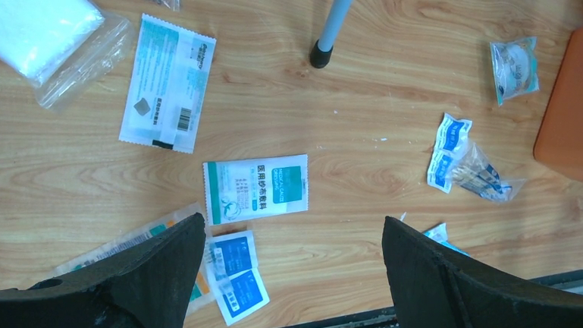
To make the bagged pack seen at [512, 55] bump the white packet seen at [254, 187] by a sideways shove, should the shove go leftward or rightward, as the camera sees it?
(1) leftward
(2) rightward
(1) leftward
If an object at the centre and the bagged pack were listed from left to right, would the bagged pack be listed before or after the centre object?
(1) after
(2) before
(1) after
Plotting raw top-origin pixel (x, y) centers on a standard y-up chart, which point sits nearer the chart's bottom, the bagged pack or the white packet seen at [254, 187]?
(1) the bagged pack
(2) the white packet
(1) the bagged pack
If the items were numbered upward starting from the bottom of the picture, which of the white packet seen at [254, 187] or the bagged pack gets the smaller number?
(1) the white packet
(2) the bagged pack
(1) the white packet
